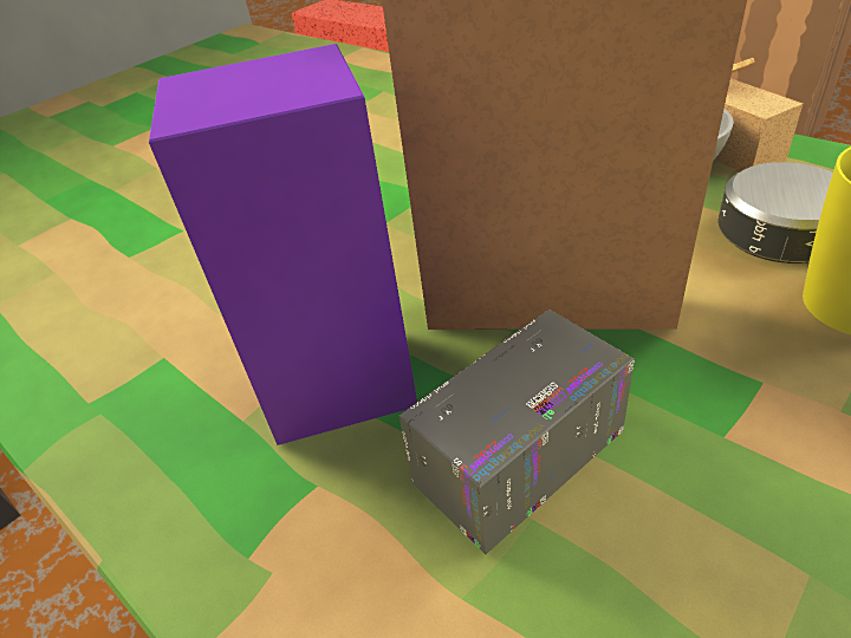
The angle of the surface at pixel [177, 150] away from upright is 0 deg.
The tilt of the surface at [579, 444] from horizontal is 90 deg.
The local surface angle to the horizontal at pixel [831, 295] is 84 deg.
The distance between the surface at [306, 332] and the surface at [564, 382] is 12.8 centimeters.
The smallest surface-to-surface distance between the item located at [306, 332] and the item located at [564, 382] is 3.9 centimeters.
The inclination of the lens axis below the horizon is 41 deg.
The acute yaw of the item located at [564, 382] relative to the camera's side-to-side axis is 40 deg.
